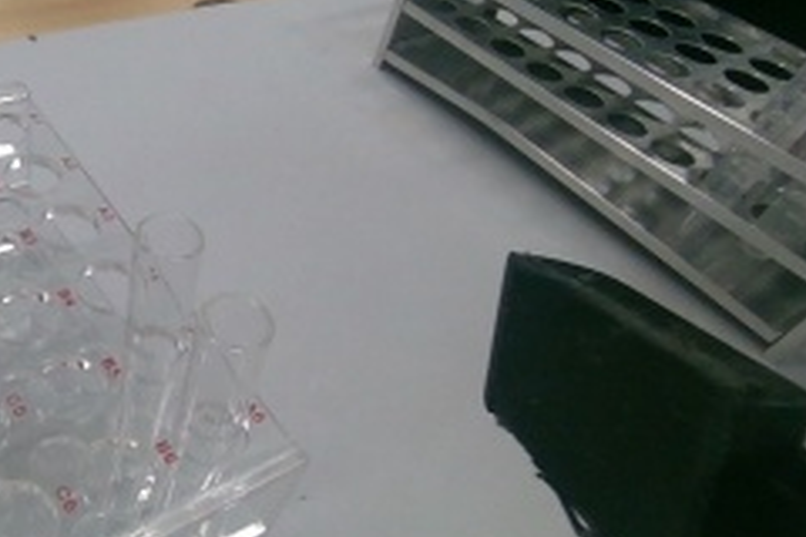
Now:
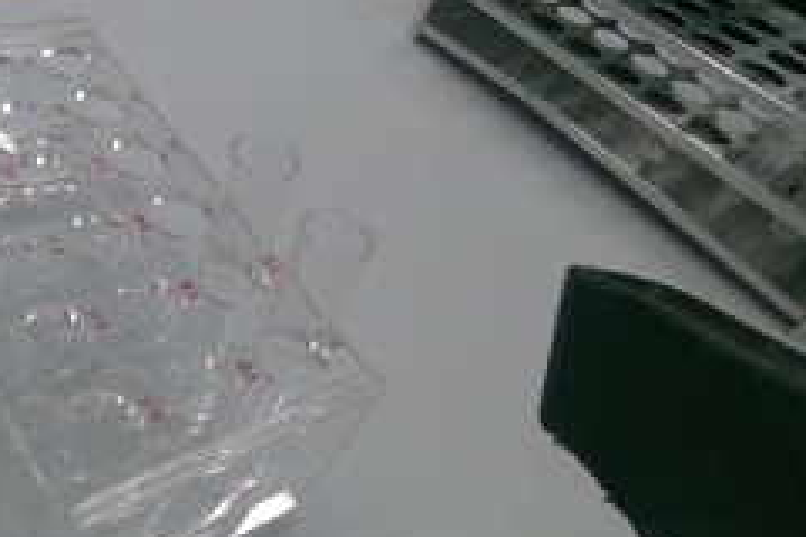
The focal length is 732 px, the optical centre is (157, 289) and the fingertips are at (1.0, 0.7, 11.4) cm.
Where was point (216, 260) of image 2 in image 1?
[140, 335]
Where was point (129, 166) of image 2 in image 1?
[61, 236]
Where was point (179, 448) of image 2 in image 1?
[95, 536]
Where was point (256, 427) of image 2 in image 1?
[171, 514]
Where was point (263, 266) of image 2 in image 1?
[187, 337]
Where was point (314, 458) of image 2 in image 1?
[251, 527]
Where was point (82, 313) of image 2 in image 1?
[1, 400]
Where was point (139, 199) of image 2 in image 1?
[67, 273]
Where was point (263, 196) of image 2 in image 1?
[175, 274]
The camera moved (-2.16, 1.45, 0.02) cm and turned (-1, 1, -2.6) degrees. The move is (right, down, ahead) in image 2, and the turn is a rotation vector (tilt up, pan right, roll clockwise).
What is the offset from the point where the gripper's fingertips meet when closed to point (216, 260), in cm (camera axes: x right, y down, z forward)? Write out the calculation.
In image 1: (140, 335)
Lens distortion: small
Corrected for the turn = (140, 335) rotated by (1, -1, 2.6) degrees = (125, 321)
Shift in x = 125 − 216 = -91 px
Pixels from centre = 125 − 157 = -32 px
Depth = (focal length × move right − pixels from centre × move ahead) / shift = (732 × (-2.16) − (-32) × 0.02) / (-91) = (-1581.12 − (-0.64)) / (-91) = -1580.48 / (-91) = 17.4 cm
Right of the camera = (x − centre x) × depth / focal length = (216 − 157) × 17.4 / 732 = 1.4 cm
Down from the camera = (y − centre y) × depth / focal length = (260 − 289) × 17.4 / 732 = -0.7 cm
Offset = (right, down, depth) − fingertips = (1.4, -0.7, 17.4) − (1.0, 0.7, 11.4) = (0.4, -1.4, 6.0) cm
Between the fingers? no
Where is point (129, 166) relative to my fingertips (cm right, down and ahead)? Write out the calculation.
In image 1: (61, 236)
Lens distortion: small
Corrected for the turn = (61, 236) rotated by (1, -1, 2.6) degrees = (51, 218)
Shift in x = 51 − 129 = -78 px
Pixels from centre = 51 − 157 = -106 px
Depth = (focal length × move right − pixels from centre × move ahead) / shift = (732 × (-2.16) − (-106) × 0.02) / (-78) = (-1581.12 − (-2.12)) / (-78) = -1579 / (-78) = 20.2 cm
Right of the camera = (x − centre x) × depth / focal length = (129 − 157) × 20.2 / 732 = -0.8 cm
Down from the camera = (y − centre y) × depth / focal length = (166 − 289) × 20.2 / 732 = -3.4 cm
Offset = (right, down, depth) − fingertips = (-0.8, -3.4, 20.2) − (1.0, 0.7, 11.4) = (-1.8, -4.1, 8.8) cm
Between the fingers? no
